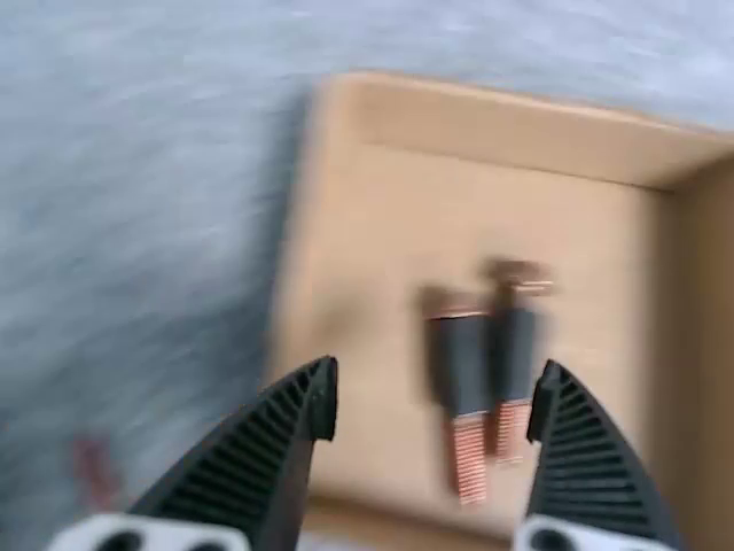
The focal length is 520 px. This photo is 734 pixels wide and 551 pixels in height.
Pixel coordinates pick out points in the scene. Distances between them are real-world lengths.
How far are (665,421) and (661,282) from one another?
5.6 cm

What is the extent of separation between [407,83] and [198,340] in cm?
12.8

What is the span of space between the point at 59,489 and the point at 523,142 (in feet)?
0.724

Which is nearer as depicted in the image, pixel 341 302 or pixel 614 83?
pixel 341 302

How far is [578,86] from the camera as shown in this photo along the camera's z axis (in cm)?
24.3

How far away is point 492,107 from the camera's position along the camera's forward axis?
0.194 m

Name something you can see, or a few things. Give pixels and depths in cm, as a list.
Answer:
- cardboard box (482, 109): 19.5 cm

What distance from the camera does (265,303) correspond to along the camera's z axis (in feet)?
0.692

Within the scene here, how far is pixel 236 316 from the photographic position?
0.209 meters

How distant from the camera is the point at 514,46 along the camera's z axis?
24.8 centimetres

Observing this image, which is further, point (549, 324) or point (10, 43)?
point (10, 43)

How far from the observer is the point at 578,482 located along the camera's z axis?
8.7 cm

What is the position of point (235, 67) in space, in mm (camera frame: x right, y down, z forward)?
(-68, -97, 242)

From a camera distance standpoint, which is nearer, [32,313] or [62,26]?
[32,313]

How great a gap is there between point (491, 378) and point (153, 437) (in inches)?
5.06

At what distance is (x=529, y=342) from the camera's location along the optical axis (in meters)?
0.193

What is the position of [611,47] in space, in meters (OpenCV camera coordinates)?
(0.111, -0.110, 0.250)

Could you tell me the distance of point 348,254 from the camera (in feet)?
0.710
